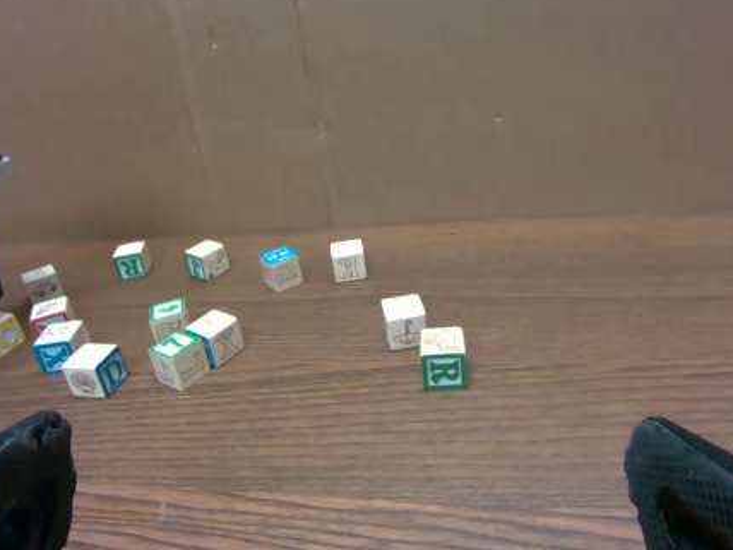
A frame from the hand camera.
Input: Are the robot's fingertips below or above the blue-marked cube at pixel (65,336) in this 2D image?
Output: Below
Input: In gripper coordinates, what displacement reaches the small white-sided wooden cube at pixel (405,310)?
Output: Right: 3.0 centimeters, down: 15.2 centimeters, forward: 28.7 centimeters
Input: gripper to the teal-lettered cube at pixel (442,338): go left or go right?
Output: Right
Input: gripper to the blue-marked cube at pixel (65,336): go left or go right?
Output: Left
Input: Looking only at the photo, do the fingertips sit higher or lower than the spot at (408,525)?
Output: Higher
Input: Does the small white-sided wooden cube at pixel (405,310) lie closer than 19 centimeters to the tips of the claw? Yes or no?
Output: No
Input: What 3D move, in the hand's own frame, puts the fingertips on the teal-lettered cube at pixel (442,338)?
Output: Right: 5.3 centimeters, down: 14.9 centimeters, forward: 24.7 centimeters
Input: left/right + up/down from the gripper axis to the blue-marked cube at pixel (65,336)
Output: Left: 24.6 centimeters, down: 19.0 centimeters
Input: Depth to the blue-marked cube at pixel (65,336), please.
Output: 45.3 centimeters
